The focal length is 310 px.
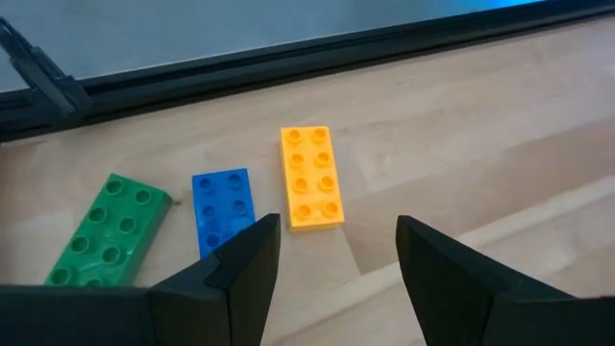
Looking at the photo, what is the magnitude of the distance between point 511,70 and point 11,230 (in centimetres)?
38.4

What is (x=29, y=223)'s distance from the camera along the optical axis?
0.168m

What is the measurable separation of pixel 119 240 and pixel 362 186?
0.491ft

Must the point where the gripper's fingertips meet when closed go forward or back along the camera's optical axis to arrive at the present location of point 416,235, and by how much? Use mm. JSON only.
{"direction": "back", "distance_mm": 23}

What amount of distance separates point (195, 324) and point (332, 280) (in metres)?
0.153

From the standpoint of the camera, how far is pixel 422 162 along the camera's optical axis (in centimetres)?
23.3

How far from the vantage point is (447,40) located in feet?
0.881

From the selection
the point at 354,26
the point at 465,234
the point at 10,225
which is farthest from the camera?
the point at 354,26

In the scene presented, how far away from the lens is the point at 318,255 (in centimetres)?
19.4

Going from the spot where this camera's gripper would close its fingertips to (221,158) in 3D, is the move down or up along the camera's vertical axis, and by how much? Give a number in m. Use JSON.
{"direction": "up", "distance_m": 0.031}

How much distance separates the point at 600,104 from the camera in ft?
0.926

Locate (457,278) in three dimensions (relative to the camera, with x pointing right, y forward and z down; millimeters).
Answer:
(32, 68, 23)

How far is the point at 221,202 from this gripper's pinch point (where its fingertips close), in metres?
0.089

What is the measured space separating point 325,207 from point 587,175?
0.231 metres

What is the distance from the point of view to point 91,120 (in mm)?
192

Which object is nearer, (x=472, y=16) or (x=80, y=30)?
(x=80, y=30)

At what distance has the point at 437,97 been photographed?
0.845ft

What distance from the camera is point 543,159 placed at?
0.831 ft

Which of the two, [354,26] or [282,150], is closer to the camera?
[282,150]

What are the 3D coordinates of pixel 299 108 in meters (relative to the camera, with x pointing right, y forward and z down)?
(-0.008, 0.230, -0.050)

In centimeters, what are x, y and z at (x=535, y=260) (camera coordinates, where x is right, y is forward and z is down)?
(16.3, 22.2, 6.1)

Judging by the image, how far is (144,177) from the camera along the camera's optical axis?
0.624 feet

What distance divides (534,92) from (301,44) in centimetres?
21.2

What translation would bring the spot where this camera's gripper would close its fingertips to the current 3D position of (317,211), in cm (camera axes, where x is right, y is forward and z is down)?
(-0.6, 7.6, 0.2)

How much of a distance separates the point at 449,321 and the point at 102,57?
0.262 meters

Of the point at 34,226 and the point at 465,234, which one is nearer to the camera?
the point at 34,226

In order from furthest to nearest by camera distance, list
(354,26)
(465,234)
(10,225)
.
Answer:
1. (354,26)
2. (465,234)
3. (10,225)
